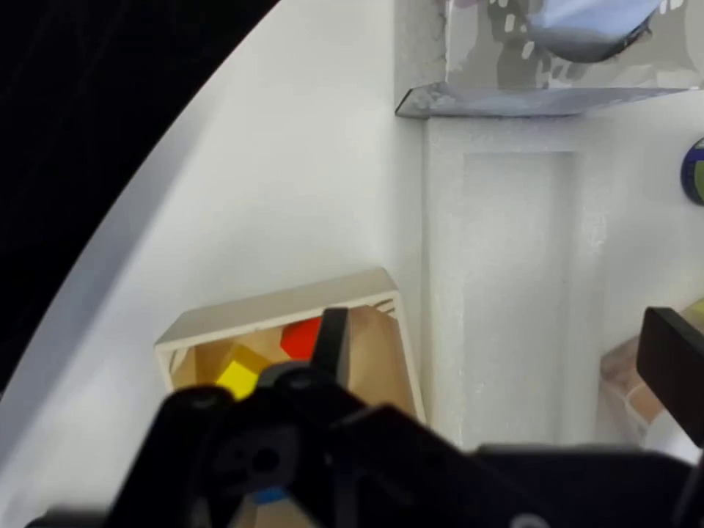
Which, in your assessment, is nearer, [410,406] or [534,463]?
[534,463]

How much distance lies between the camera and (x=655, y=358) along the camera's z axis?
0.146m

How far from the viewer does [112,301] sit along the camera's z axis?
0.336m

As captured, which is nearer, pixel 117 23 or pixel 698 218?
pixel 117 23

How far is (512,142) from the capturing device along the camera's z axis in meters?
0.325

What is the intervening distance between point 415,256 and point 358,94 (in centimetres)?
10.6

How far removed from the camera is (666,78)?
0.205 meters

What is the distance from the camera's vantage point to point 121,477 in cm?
35.7

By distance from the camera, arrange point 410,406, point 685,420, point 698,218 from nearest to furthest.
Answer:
point 685,420, point 410,406, point 698,218

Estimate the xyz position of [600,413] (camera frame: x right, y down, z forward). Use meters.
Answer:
(0.175, 0.105, 0.365)

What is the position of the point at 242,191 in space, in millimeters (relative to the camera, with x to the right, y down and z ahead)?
(-65, -44, 329)

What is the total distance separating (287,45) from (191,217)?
11.6 cm

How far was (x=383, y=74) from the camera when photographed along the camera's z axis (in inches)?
12.70

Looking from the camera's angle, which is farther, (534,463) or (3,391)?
(3,391)

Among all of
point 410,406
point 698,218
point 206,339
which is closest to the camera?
point 206,339

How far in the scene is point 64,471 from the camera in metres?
0.354

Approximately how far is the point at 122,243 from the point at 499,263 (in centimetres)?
23.2

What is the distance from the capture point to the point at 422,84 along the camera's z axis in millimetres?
242

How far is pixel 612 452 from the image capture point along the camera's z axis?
0.311 ft

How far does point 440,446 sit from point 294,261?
0.847 ft

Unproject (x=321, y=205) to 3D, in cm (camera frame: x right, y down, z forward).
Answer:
(-1.8, -3.6, 33.3)

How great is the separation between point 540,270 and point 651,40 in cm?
17.2

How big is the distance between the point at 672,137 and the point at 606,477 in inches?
12.83
